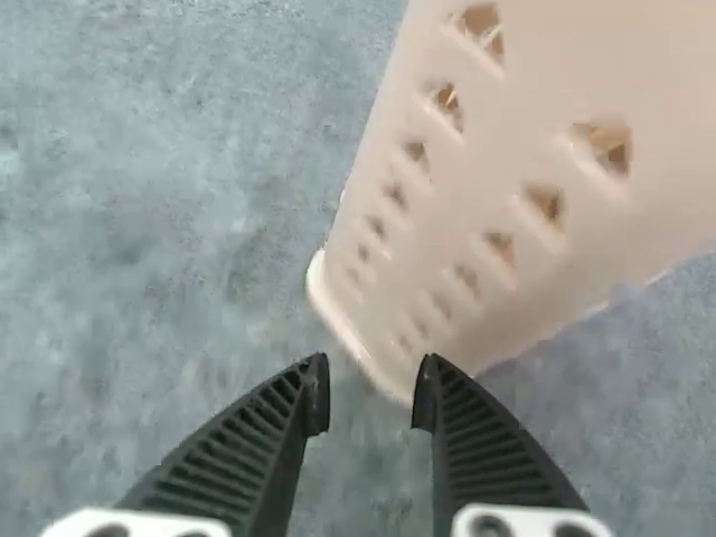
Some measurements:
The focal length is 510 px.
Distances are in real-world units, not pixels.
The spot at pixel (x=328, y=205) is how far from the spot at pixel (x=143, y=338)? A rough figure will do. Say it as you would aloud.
Eight centimetres.

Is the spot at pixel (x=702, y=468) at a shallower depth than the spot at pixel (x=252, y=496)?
No.

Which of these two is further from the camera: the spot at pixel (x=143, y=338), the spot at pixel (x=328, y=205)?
The spot at pixel (x=328, y=205).

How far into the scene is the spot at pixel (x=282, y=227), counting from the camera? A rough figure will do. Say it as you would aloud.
Eighteen centimetres.

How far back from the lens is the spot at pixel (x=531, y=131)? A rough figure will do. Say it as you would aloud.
Eight centimetres.

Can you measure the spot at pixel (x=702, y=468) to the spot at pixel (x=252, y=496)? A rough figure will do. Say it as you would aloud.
Seventeen centimetres.

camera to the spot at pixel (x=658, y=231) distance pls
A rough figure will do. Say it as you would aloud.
Eight centimetres.

